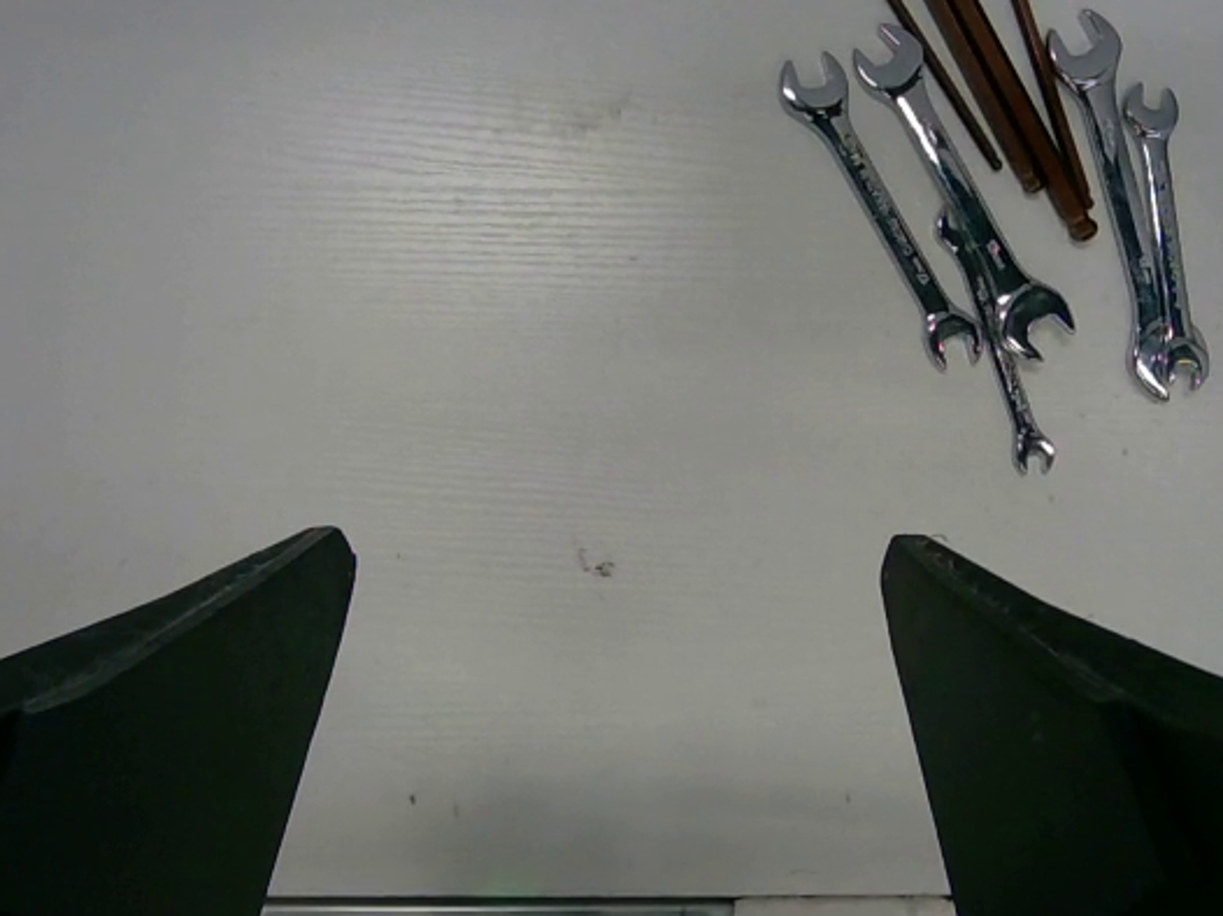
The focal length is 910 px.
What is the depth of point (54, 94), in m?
0.36
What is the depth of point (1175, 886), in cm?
6.8
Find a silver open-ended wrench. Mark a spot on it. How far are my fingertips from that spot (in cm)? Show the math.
Where the fingertips would meet: at (613, 550), depth ≈ 14.9 cm
Silver open-ended wrench: at (1021, 303), depth ≈ 38.6 cm
Ahead = object depth - fingertip depth = 38.6 - 14.9 = 23.7 cm
Right of the fingertips ≈ 16.5 cm
Down from the fingertips ≈ -7.8 cm
Total distance = √(ahead² + right² + down²) = √(23.7² + 16.5² + (-7.8)²) = 29.9 cm
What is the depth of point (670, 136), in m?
0.38
